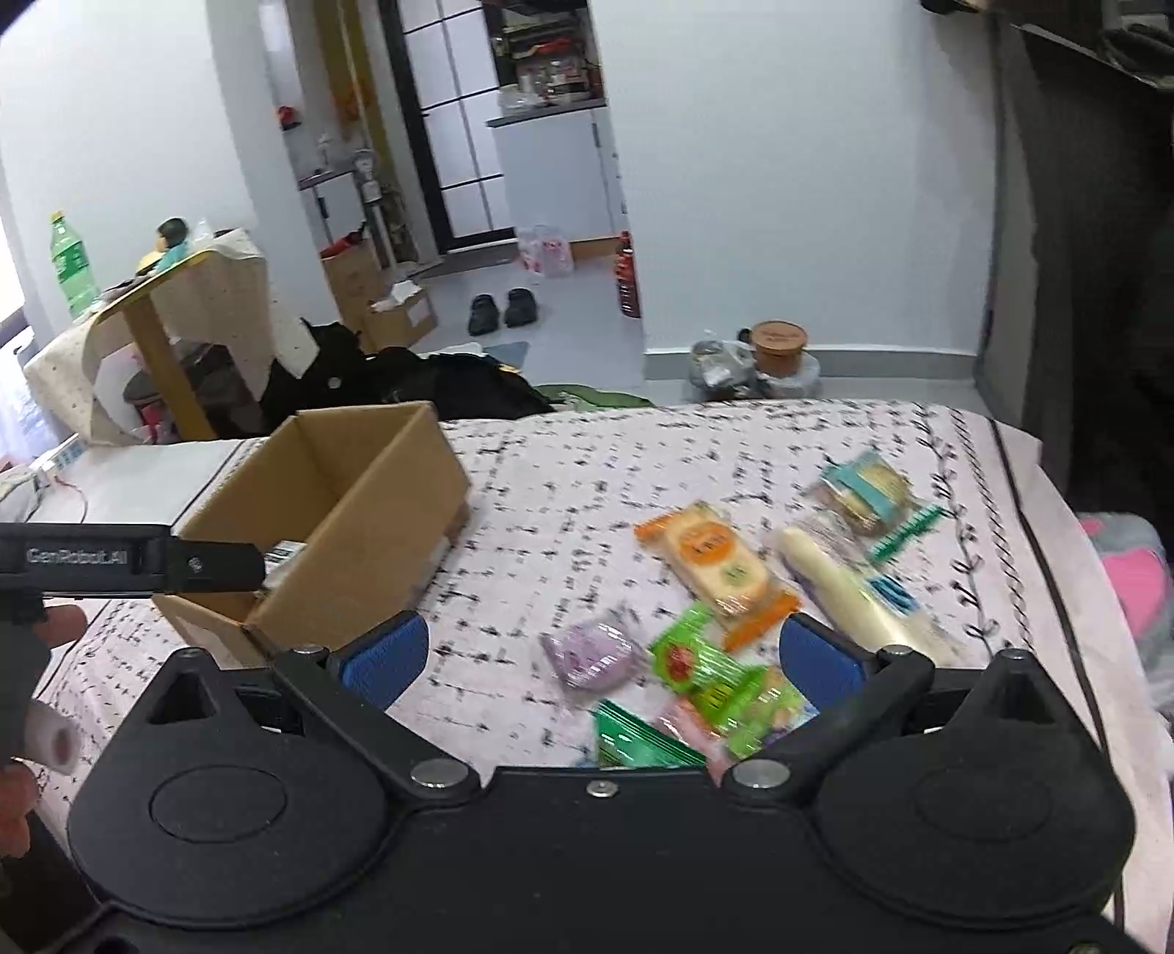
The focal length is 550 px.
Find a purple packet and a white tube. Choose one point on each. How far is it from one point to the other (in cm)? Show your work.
Purple packet: at (595, 654), depth: about 26.9 cm
White tube: at (844, 595), depth: about 24.8 cm
Difference across the image: about 12.7 cm
Depth difference = 26.9 - 24.8 = 2.1 cm
Total distance = sqrt(difference across the image^2 + depth difference^2) = sqrt(12.7^2 + 2.1^2) = 12.9 cm
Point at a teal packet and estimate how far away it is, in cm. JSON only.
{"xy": [866, 489], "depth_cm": 31.0}
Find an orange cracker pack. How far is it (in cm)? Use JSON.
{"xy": [716, 566], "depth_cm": 29.0}
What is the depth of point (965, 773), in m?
0.05
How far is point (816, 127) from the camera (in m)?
0.97
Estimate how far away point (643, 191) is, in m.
1.18
